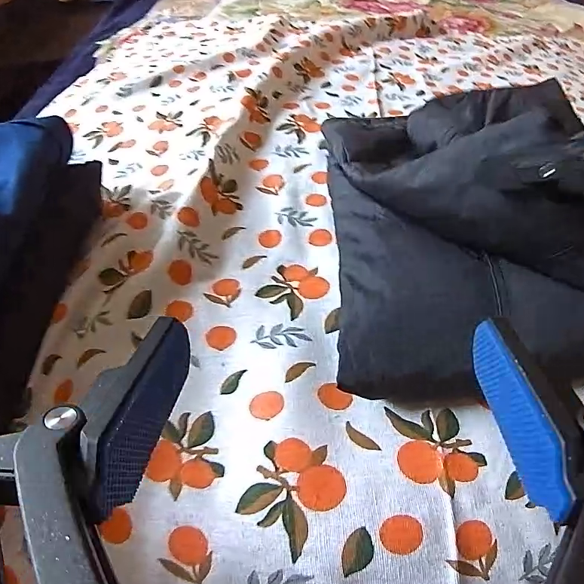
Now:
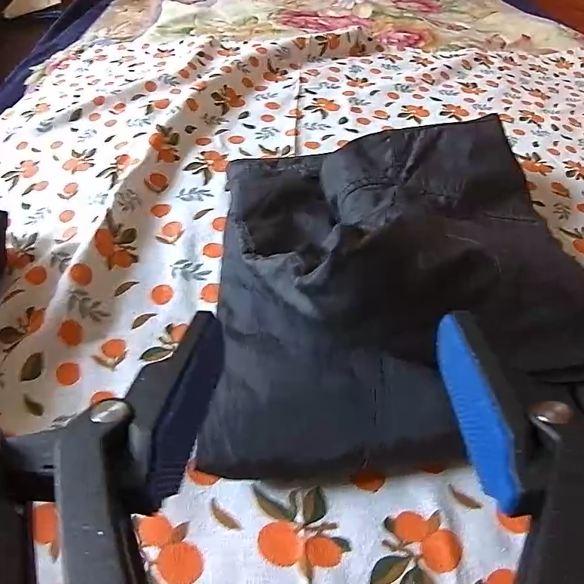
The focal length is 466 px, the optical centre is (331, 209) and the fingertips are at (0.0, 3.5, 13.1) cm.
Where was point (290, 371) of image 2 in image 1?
[421, 291]
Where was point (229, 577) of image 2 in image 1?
[372, 497]
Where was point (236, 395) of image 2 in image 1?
[374, 313]
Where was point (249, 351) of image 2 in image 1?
[378, 274]
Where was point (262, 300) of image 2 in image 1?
[386, 228]
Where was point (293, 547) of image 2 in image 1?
[433, 463]
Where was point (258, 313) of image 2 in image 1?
[384, 239]
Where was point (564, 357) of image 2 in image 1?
out of view
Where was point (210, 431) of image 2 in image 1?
[352, 349]
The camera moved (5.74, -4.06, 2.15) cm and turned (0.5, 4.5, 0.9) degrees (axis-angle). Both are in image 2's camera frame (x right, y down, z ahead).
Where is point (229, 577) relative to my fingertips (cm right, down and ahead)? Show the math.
Same point in image 1: (372, 497)
Lens distortion: too large to triangulate
Depth by eye ≈ 17.4 cm
Right of the camera ≈ -5.1 cm
Down from the camera ≈ 18.3 cm
Offset = (right, down, depth) − fingertips = (-5.1, 18.3, 17.4) − (0.0, 3.5, 13.1) = (-5.1, 14.8, 4.3) cm
Would closing now pinch that exact spot? no
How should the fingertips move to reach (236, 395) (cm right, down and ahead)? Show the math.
Same point in image 1: (374, 313)
Lens distortion: too large to triangulate
Depth by eye ≈ 23.1 cm
Right of the camera ≈ -5.1 cm
Down from the camera ≈ 9.9 cm
Offset = (right, down, depth) − fingertips = (-5.1, 9.9, 23.1) − (0.0, 3.5, 13.1) = (-5.1, 6.4, 10.0) cm
Would closing now pinch that exact spot? no
